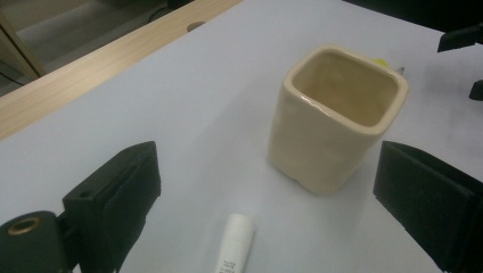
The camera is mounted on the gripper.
Question: If the picture were gradually cropped from its right side, which of the white tube at pixel column 240, row 225 or the beige cup at pixel column 343, row 93 would survive longer?
(A) the beige cup
(B) the white tube
Answer: B

Question: If this image were mirrored left-to-right, would the beige cup at pixel column 343, row 93 then be to the left or right of the white tube at pixel column 240, row 225?
(A) left
(B) right
Answer: A

